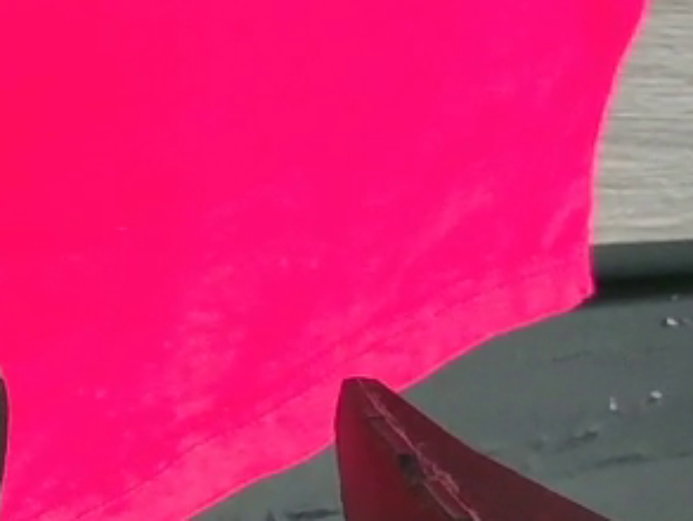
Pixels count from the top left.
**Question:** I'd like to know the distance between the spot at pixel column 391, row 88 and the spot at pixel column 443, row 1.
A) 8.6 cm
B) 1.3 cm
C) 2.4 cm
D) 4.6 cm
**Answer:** C

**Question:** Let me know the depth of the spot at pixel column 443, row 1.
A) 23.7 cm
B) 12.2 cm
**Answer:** A

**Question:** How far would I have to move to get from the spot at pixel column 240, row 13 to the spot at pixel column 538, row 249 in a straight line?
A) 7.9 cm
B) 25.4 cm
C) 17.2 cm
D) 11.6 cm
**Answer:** D

